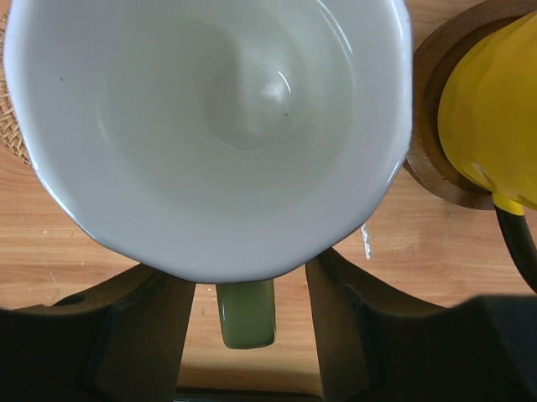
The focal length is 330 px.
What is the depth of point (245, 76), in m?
0.099
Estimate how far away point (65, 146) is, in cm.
7.7
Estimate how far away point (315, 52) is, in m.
0.086
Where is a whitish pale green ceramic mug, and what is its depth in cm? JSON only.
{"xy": [216, 137], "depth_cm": 10.2}
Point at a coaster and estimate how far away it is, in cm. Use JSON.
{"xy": [437, 58], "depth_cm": 16.4}
